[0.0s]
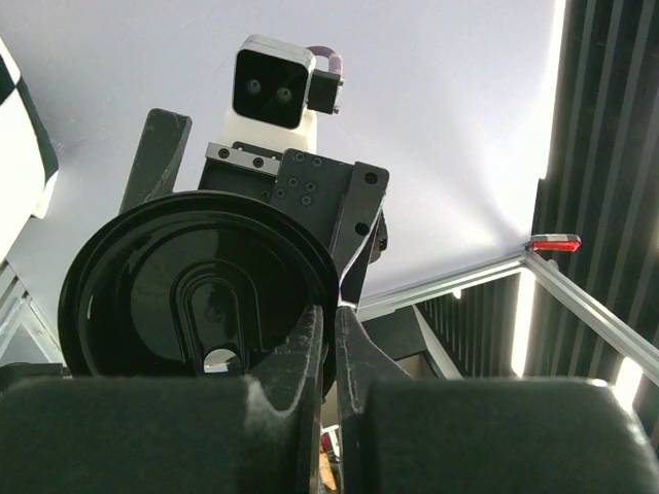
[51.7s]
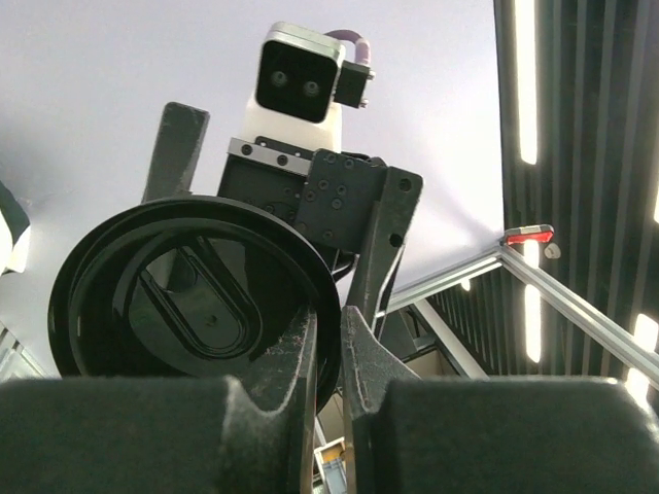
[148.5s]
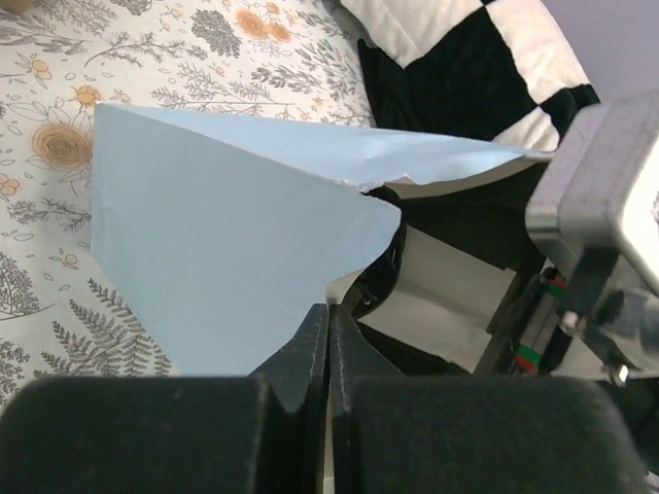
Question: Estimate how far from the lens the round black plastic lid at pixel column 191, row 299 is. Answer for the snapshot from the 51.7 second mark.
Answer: about 0.144 m

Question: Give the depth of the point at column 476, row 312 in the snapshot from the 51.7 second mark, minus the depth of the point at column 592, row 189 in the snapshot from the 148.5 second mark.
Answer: 4.091 m

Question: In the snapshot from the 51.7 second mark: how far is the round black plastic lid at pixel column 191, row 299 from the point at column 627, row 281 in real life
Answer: about 2.971 m

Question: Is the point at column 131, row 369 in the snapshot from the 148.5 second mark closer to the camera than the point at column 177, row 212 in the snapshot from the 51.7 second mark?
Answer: nope

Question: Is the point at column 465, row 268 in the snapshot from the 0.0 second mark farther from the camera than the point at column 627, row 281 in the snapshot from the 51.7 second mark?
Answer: nope

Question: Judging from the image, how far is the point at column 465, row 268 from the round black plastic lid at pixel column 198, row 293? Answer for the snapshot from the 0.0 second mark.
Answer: about 0.860 m

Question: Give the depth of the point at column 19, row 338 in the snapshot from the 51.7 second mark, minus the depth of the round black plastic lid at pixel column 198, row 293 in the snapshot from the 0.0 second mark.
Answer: 0.616 m

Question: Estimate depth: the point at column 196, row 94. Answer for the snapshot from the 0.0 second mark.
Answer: about 0.650 m

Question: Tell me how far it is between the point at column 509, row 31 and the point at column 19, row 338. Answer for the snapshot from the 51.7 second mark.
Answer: about 2.920 m

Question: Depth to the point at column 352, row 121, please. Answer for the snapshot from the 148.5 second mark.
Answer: about 0.585 m

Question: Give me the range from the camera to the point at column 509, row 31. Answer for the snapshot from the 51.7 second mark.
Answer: about 2.680 m

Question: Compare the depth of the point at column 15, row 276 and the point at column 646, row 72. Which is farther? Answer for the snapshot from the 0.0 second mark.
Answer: the point at column 646, row 72

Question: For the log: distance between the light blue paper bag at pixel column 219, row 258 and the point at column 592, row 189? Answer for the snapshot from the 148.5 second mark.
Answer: about 0.147 m

